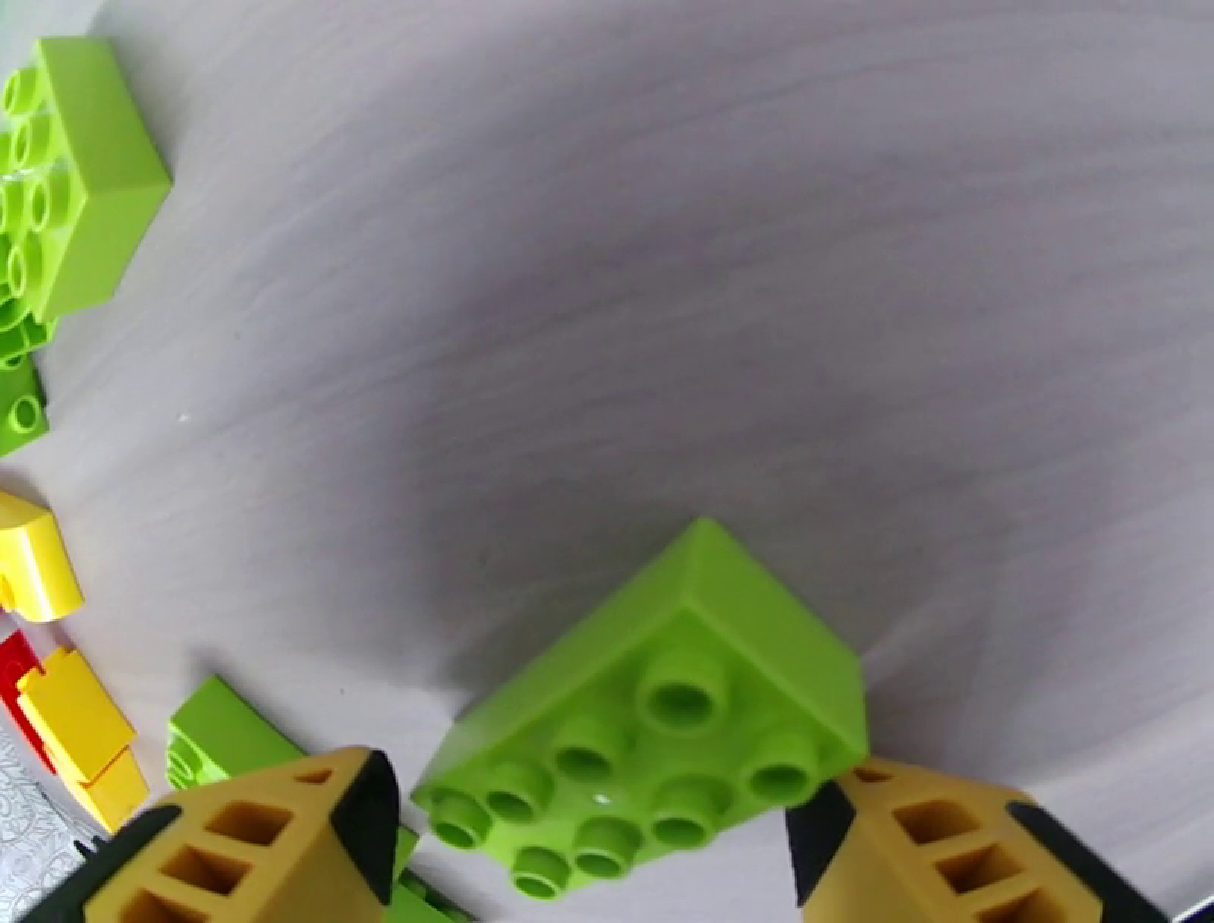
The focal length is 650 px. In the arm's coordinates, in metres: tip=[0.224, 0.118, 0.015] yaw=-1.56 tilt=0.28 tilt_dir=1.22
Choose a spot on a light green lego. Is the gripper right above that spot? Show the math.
Light green lego: pixel (654, 729)
Spot straight below the gripper: (617, 787)
Error right in the picture ≈ 0.008 m
Error up in the picture ≈ 0.031 m
Picture right, in the arm's axes = (cos(yaw), sin(yaw)) = (cos(-1.56), sin(-1.56)) = (0.011, -1.000)
Picture up, in the arm's axes = (-sin(yaw), cos(yaw)) = (1.000, 0.011)
Move = error right × picture right + error up × picture up = 0.008 × (0.011, -1.000) + 0.031 × (1.000, 0.011) = (0.031, -0.008) m
New position = tip + move = (0.224, 0.118) + (0.031, -0.008) = (0.255, 0.110) m
Distance to move = √(0.031² + (-0.008)²) = 0.032 m
Lined up (within 0.02 m)? 0.032 ≥ 0.02, so no
